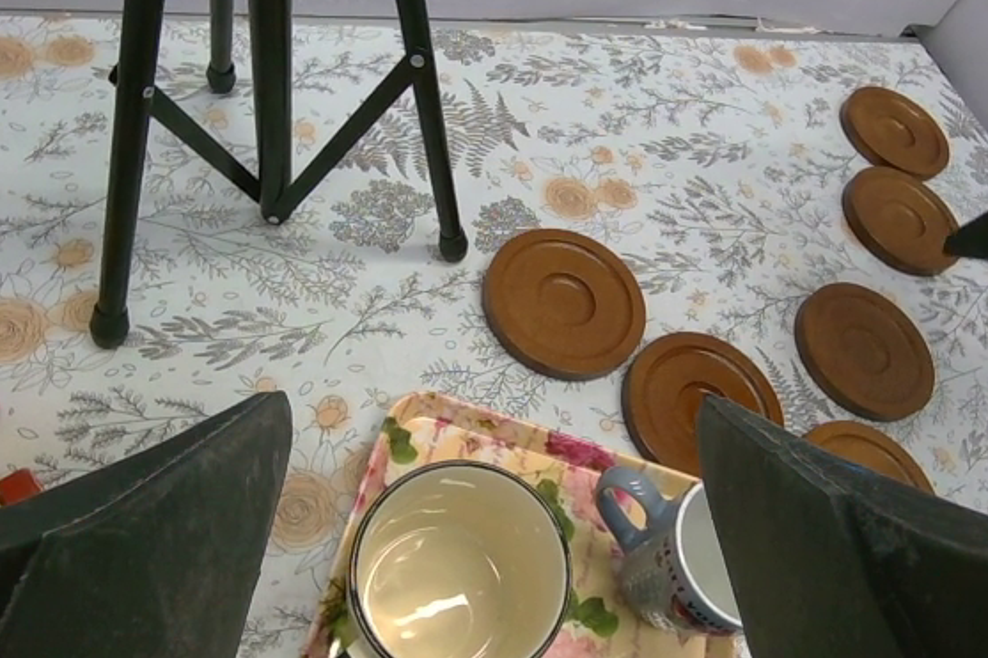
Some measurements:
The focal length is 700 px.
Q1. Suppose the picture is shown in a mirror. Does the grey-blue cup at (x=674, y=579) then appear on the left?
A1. yes

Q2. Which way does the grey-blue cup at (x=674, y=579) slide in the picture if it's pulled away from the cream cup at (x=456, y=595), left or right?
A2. right

